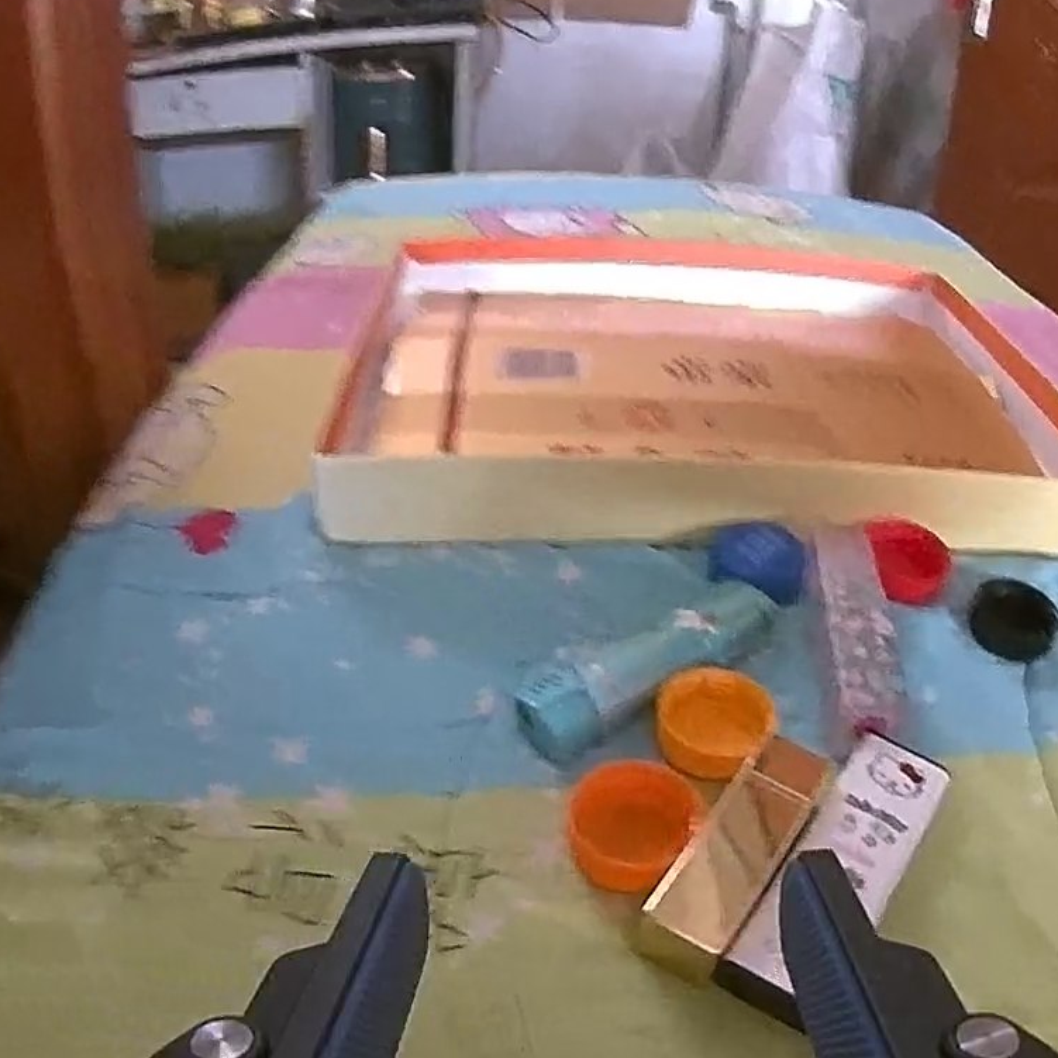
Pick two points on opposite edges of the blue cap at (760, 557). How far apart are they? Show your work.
True size ~ 3.1 cm
Opposite edges: (711, 539), (805, 574)
Apparent size = sqrt((805 - 711)**2 + (574 - 539)**2) = 100 px
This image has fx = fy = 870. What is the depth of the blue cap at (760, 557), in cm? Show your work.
Depth = focal length * true size / apparent size = 870 * 3.1 / 100 = 27.0 cm
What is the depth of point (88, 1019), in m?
0.15
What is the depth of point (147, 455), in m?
0.30
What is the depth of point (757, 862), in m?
0.18
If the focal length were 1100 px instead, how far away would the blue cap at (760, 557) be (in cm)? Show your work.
Depth = focal length * true size / apparent size = 1100 * 3.1 / 100 = 34.1 cm
